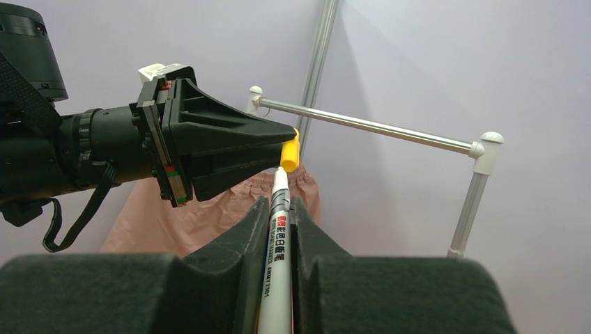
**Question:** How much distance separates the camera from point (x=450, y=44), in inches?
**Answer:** 26.4 inches.

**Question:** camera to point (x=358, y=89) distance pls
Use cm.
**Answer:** 81.5 centimeters.

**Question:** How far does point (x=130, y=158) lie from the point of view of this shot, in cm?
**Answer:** 20.8 centimeters.

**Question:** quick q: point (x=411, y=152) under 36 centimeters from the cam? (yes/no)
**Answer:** No.

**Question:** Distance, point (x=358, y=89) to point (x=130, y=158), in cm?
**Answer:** 70.4 centimeters.

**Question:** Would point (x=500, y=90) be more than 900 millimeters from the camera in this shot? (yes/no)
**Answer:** No.

